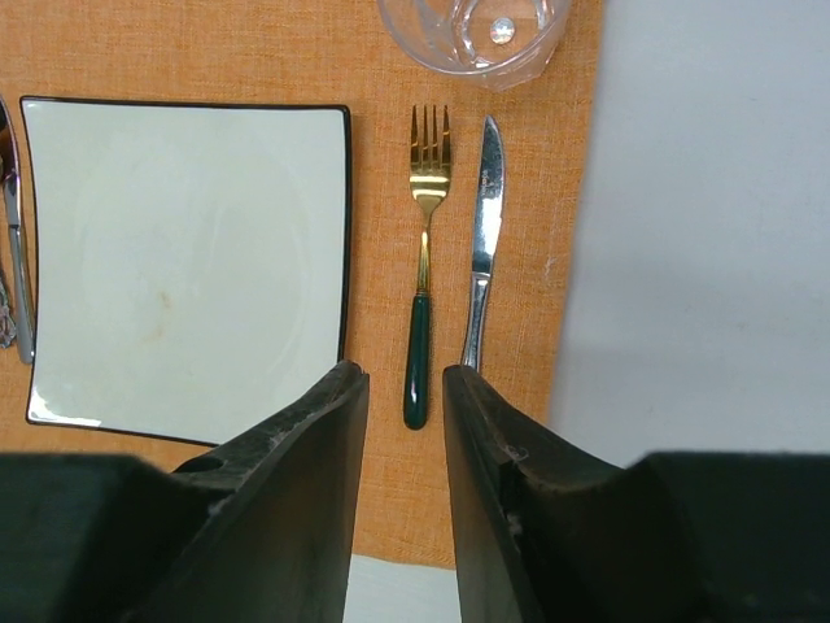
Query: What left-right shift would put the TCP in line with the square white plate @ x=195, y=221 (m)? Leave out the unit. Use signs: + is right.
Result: -0.13
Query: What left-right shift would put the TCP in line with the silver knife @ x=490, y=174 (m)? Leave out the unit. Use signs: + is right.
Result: +0.05
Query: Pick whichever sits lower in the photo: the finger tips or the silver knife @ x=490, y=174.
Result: the finger tips
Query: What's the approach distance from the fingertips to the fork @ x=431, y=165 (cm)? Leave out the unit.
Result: 17
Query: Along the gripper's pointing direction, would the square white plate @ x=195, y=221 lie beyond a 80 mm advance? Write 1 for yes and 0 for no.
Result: 1
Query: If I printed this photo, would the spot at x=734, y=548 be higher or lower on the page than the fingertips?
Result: lower
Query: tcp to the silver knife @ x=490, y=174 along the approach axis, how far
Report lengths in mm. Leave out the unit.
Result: 165
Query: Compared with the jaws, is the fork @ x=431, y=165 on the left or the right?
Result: right
